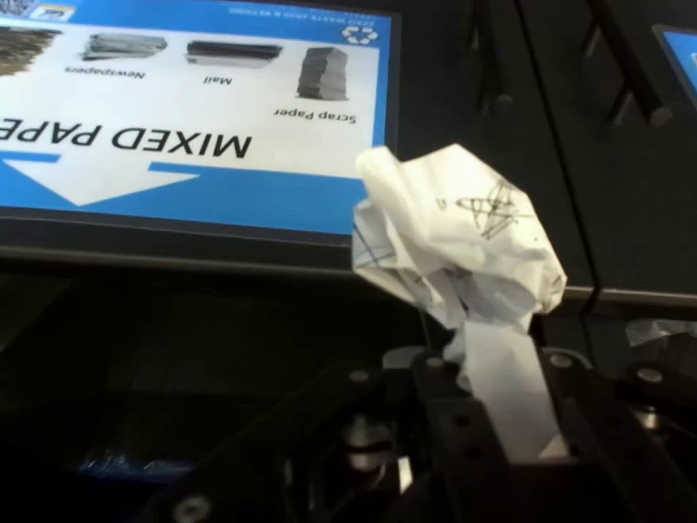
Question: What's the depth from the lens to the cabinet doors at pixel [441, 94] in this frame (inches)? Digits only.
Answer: 12.5

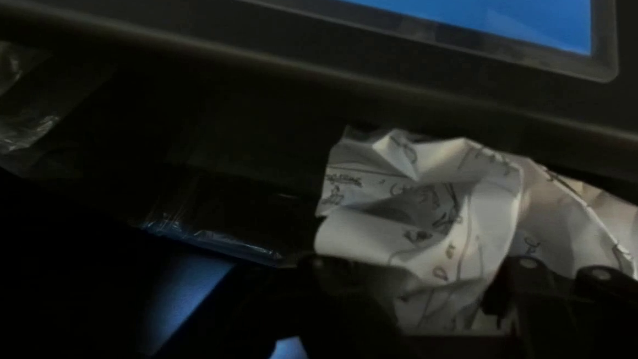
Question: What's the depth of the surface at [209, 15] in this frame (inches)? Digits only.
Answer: 4.2

